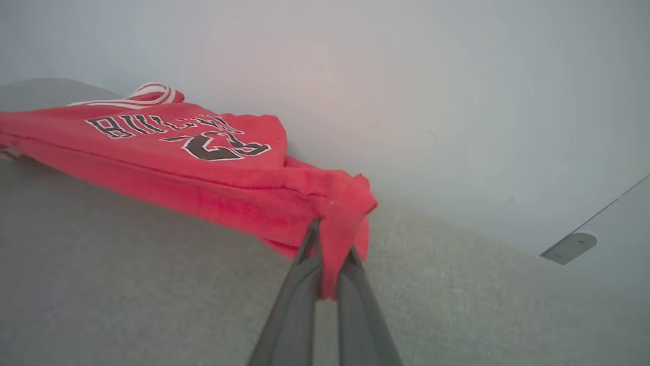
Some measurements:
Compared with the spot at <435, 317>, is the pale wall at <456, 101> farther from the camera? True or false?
True.

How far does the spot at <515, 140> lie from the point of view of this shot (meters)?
0.306 meters.

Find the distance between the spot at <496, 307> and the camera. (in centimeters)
21.2 centimeters.

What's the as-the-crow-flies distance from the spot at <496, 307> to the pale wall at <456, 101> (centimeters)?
22.6 centimeters.

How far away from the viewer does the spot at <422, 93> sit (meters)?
0.311 meters.

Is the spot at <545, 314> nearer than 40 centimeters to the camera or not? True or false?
True.

